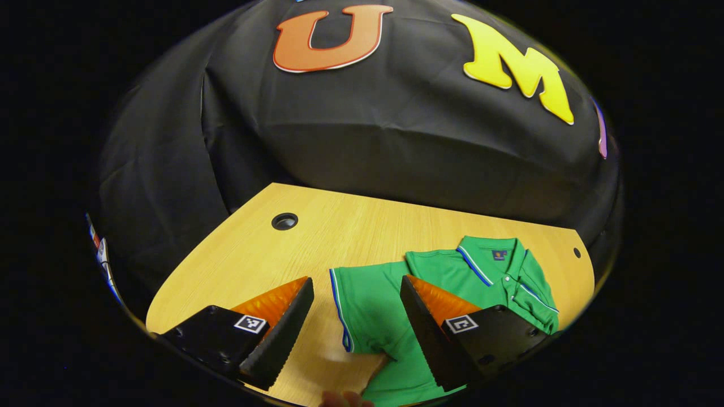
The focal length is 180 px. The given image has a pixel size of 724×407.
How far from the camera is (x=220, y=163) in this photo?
0.41m

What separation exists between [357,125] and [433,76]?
0.619 ft

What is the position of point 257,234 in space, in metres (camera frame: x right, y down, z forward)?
(-0.177, 0.057, 0.272)

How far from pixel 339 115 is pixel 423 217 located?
28.2 cm

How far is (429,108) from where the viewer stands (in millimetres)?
267

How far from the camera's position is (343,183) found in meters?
0.41

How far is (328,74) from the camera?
0.26 metres

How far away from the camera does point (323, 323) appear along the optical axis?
0.518 ft

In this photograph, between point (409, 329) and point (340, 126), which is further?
point (340, 126)

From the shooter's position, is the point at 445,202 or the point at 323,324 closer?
the point at 323,324

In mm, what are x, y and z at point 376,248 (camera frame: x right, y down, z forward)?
(24, 75, 267)

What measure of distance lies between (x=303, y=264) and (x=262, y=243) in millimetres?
86

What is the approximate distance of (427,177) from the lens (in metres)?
0.35

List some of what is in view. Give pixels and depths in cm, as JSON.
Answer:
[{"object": "wooden table", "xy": [316, 237], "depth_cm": 27.9}, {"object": "green polo shirt", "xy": [452, 277], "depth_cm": 22.4}]

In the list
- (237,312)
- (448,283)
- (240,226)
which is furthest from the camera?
(240,226)

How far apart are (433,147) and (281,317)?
35.8 centimetres

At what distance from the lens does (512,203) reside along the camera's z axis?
1.078 feet

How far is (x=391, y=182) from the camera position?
383mm
